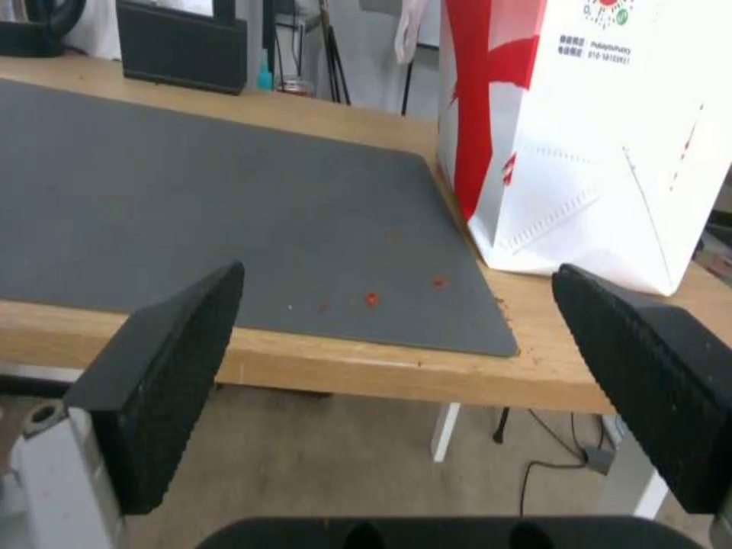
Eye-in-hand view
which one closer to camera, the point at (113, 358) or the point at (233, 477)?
the point at (113, 358)
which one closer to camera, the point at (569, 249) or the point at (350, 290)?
the point at (350, 290)
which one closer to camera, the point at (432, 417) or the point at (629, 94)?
the point at (629, 94)
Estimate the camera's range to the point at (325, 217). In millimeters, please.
about 377 millimeters
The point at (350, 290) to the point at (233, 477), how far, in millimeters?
about 960 millimeters
